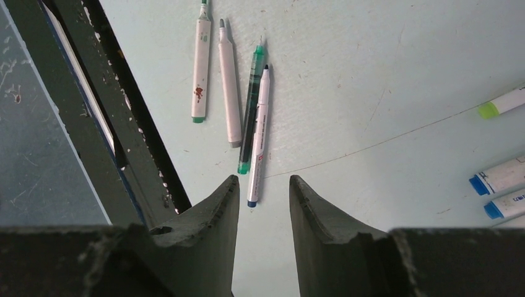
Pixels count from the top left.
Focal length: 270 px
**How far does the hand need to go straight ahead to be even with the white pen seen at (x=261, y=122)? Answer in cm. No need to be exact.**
8

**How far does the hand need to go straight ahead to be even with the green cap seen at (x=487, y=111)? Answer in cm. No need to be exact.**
5

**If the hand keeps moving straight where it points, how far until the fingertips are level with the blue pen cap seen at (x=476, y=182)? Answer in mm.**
16

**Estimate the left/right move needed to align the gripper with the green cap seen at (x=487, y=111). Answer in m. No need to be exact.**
right by 0.15

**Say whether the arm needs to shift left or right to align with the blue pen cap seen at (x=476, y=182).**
right

